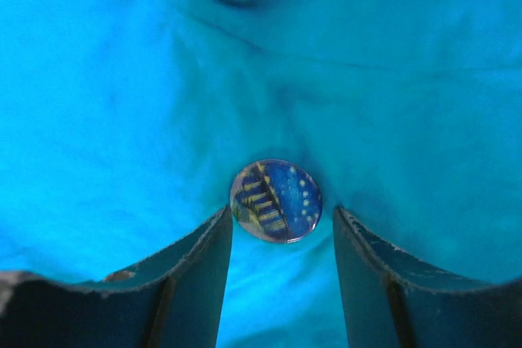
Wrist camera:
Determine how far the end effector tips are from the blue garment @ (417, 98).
Approx. 7.7 cm
